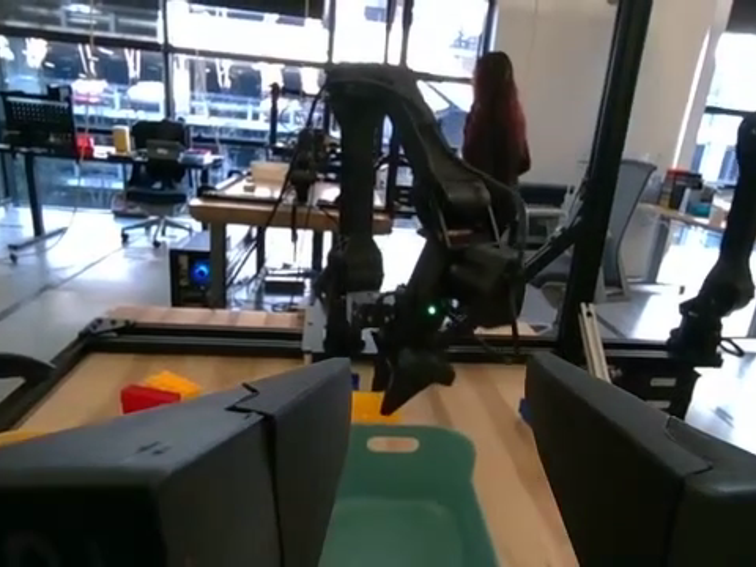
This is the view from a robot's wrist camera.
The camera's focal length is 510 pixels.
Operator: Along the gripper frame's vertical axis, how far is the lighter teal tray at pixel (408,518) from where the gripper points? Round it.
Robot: 30 centimetres down in the tool frame.
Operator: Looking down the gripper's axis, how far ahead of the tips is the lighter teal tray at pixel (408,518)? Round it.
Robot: Around 26 centimetres to go.
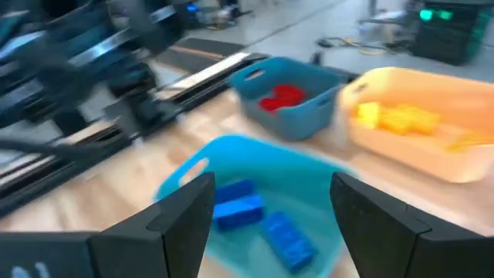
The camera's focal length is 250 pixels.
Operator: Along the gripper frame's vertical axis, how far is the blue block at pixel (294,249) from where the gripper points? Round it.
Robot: 15 centimetres down in the tool frame.
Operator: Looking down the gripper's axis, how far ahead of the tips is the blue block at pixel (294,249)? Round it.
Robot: Around 11 centimetres to go.
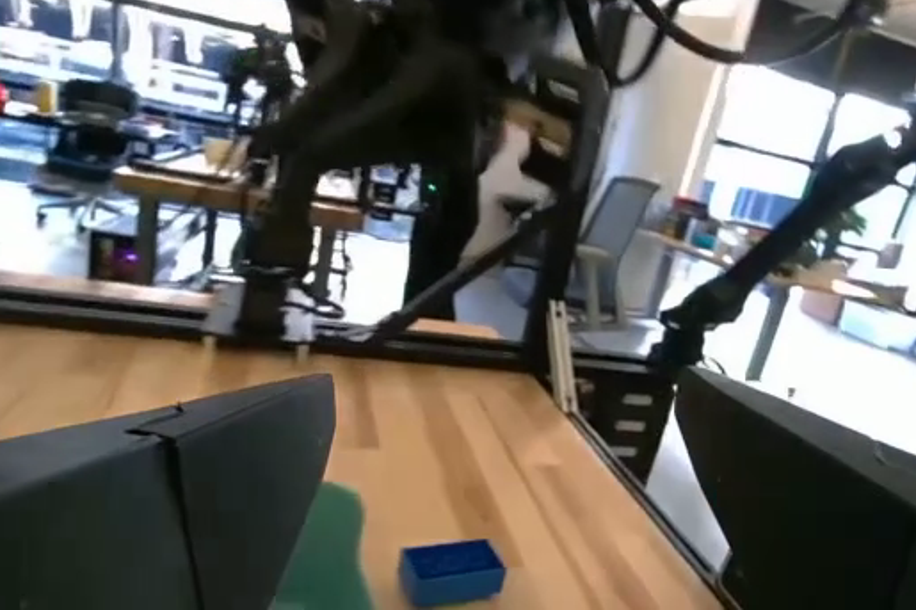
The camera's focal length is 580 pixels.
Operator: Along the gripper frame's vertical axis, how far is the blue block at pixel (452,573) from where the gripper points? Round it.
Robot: 25 centimetres down in the tool frame.
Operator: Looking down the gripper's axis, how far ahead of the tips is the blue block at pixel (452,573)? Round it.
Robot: Around 20 centimetres to go.
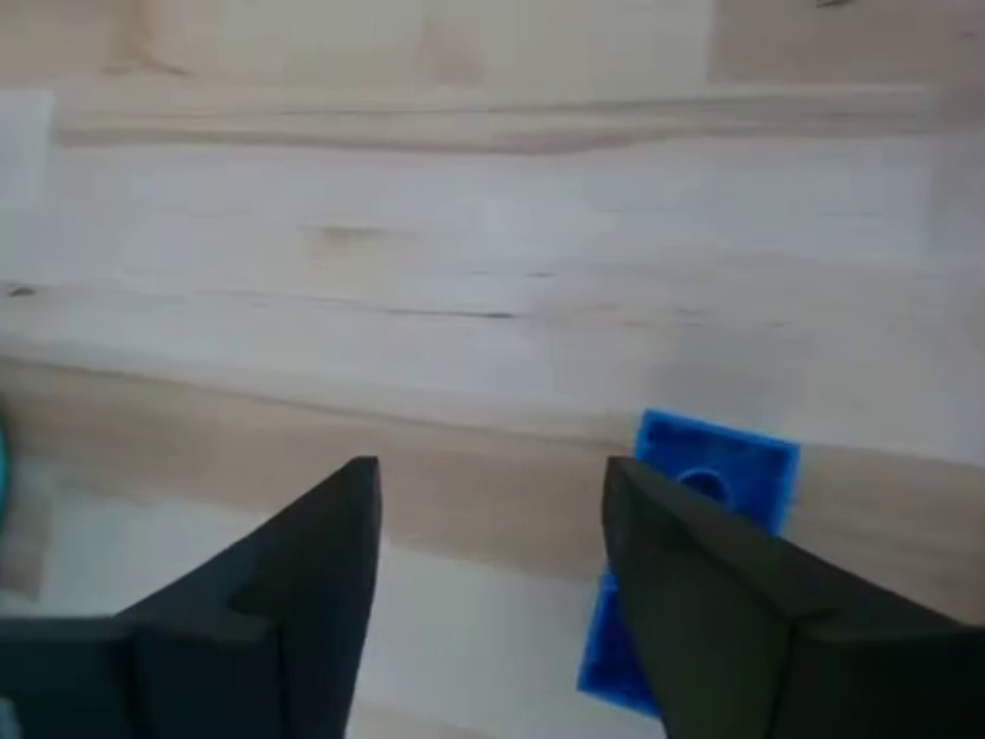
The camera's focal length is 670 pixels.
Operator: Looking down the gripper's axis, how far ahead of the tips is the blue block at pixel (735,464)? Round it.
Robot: Around 4 centimetres to go.
